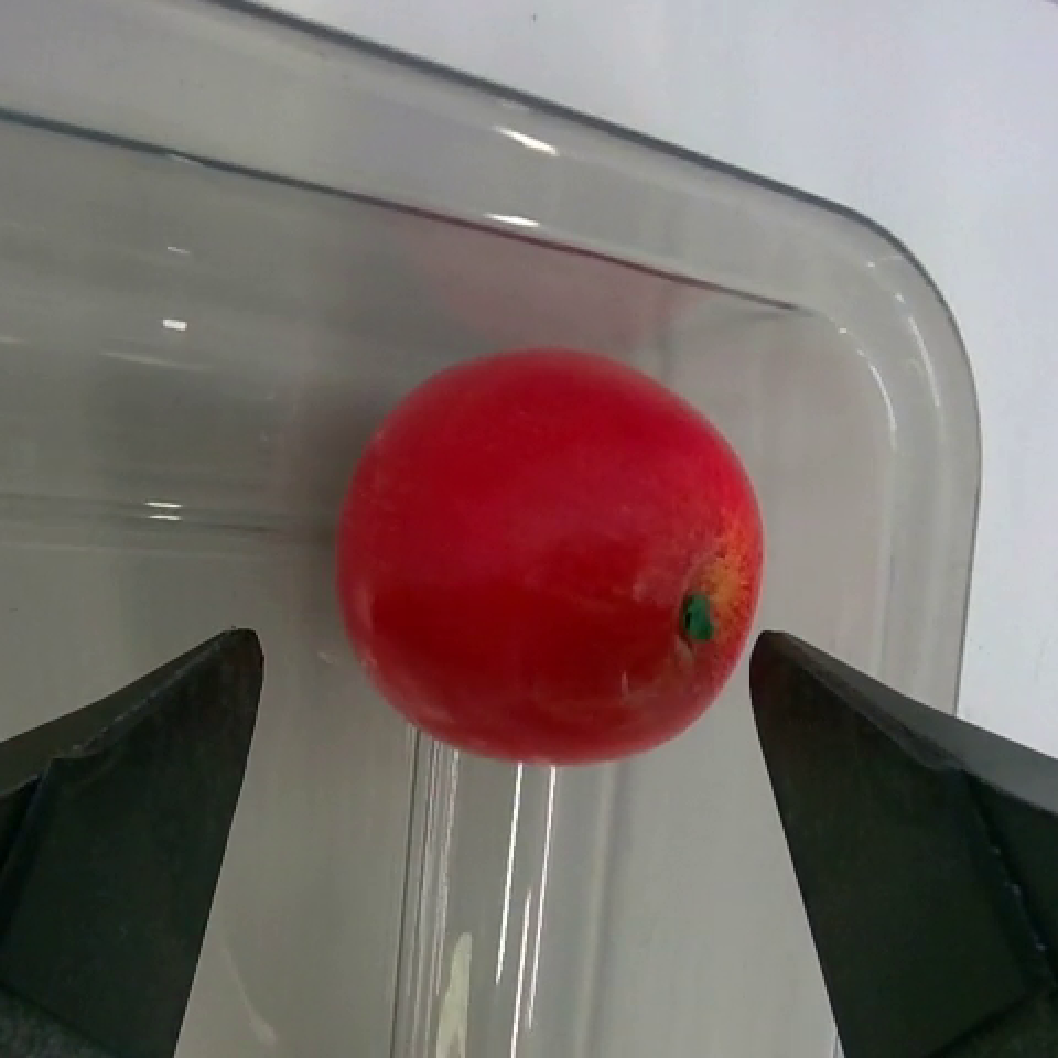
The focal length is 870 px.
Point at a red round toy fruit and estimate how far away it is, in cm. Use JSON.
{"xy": [549, 560], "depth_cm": 12.9}
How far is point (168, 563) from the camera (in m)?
0.17
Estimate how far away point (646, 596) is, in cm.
13.2
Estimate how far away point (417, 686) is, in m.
0.14
